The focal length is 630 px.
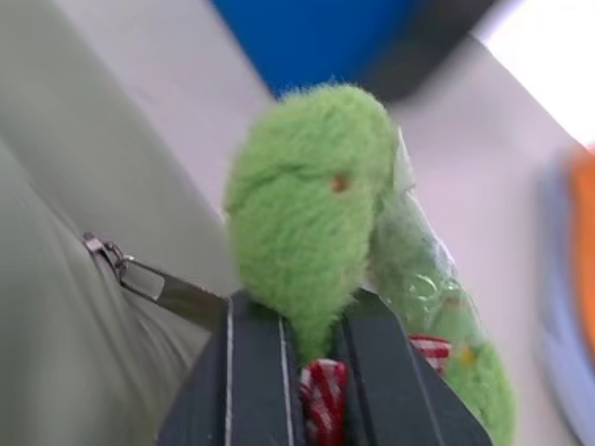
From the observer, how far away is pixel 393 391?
6.6cm

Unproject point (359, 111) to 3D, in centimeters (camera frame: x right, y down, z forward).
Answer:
(0.8, -1.5, 8.4)

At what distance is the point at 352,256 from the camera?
0.260 ft

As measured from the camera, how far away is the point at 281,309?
0.076m

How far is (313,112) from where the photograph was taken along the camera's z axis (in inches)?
3.25

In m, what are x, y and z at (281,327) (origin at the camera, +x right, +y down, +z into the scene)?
(-0.002, 0.012, 0.073)

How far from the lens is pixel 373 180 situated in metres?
0.085

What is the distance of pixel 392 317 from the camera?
3.03 inches

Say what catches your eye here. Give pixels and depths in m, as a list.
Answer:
- small lime-green fuzzy keychain (322, 218): 0.078 m

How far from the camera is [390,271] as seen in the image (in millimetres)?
106

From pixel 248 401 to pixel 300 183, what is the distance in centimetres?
2.9

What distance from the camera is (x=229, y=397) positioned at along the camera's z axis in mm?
63

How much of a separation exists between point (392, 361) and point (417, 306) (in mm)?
37

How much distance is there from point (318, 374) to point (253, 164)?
0.092 ft
